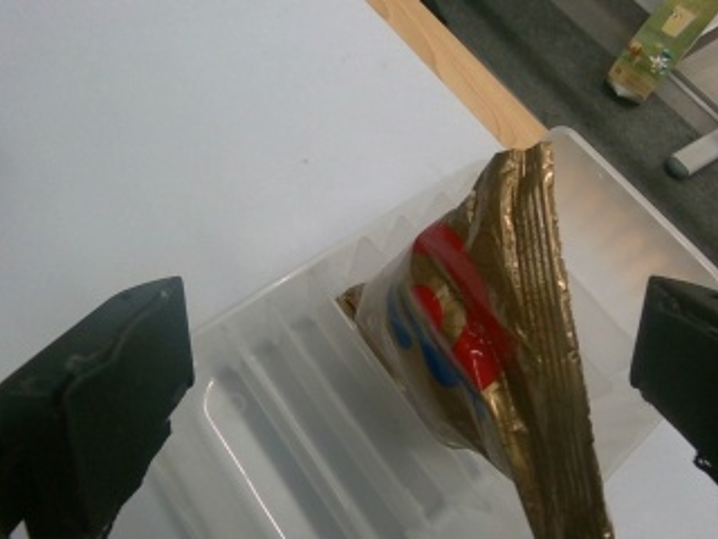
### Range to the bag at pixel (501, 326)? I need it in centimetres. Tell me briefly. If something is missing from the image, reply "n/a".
That's 10.1 cm.

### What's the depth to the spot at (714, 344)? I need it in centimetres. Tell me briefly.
It's 7.1 cm away.

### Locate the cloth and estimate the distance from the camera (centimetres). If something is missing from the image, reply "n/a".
n/a

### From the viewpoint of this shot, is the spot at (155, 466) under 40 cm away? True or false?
True.

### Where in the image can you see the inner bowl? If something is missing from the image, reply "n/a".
n/a

